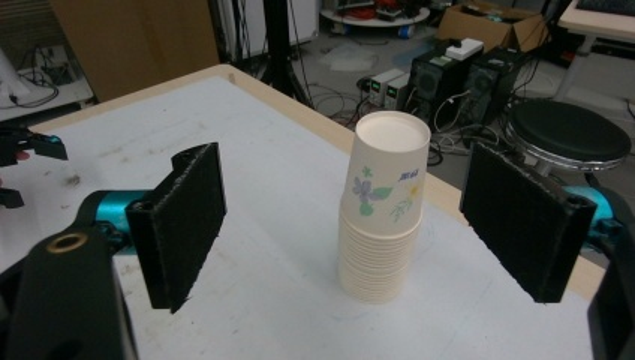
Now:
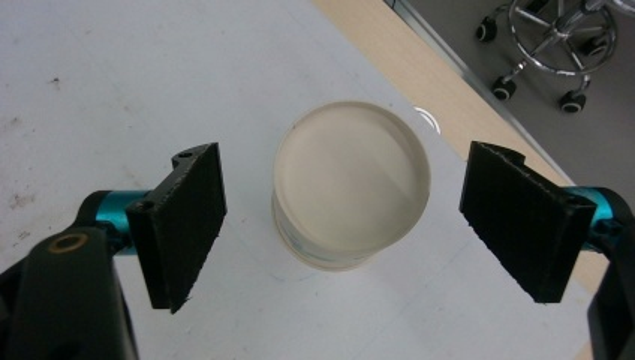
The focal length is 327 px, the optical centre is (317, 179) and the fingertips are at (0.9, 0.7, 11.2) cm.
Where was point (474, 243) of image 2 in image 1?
[496, 281]
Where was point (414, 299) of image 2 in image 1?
[459, 328]
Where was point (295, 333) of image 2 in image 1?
out of view
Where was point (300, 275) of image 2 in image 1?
[355, 313]
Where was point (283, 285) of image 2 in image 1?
[342, 323]
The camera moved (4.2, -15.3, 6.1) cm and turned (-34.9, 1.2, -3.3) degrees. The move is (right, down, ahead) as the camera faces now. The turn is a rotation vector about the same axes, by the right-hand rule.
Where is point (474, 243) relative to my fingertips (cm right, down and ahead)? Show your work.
Same point in image 1: (496, 281)
Lens distortion: small
With the camera's turn undone = (496, 281) rotated by (34.9, -1.2, 3.3) degrees = (486, 86)
Parallax in y = 86 - 243 = -157 px
Pixels from centre = 86 - 179 = -93 px
Depth = (focal length * move down - pixels from centre * move ahead) / parallax = (327 * (-15.3) - (-93) * 6.1) / (-157) = (-5003.1 - (-567.3)) / (-157) = -4435.8 / (-157) = 28.3 cm
Right of the camera = (x - centre x) * depth / focal length = (474 - 317) * 28.3 / 327 = 13.6 cm
Down from the camera = (y - centre y) * depth / focal length = (243 - 179) * 28.3 / 327 = 5.5 cm
Offset = (right, down, depth) - fingertips = (13.6, 5.5, 28.3) - (0.9, 0.7, 11.2) = (12.7, 4.8, 17.1) cm
Between the fingers? no
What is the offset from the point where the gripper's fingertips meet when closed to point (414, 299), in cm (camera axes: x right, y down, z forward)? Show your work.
Same point in image 1: (459, 328)
Lens distortion: small
With the camera's turn undone = (459, 328) rotated by (34.9, -1.2, 3.3) degrees = (437, 126)
Parallax in y = 126 - 299 = -173 px
Pixels from centre = 126 - 179 = -53 px
Depth = (focal length * move down - pixels from centre * move ahead) / parallax = (327 * (-15.3) - (-53) * 6.1) / (-173) = (-5003.1 - (-323.3)) / (-173) = -4679.8 / (-173) = 27.1 cm
Right of the camera = (x - centre x) * depth / focal length = (414 - 317) * 27.1 / 327 = 8.0 cm
Down from the camera = (y - centre y) * depth / focal length = (299 - 179) * 27.1 / 327 = 9.9 cm
Offset = (right, down, depth) - fingertips = (8.0, 9.9, 27.1) - (0.9, 0.7, 11.2) = (7.1, 9.2, 15.9) cm
Between the fingers? no
